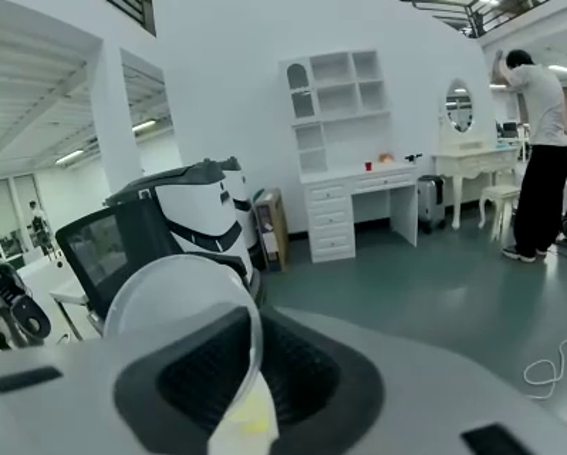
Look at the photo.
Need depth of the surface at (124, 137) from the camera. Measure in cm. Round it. Estimated at 131cm.
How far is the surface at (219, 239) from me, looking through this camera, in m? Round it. Somewhere near 1.11m.
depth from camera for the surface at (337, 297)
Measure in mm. The camera is 1500mm from the surface at (337, 297).
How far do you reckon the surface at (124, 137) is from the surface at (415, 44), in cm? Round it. Around 305cm, point to point.
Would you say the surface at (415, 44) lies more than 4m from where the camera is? No
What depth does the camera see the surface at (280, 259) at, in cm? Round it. The camera is 184cm from the surface at (280, 259).
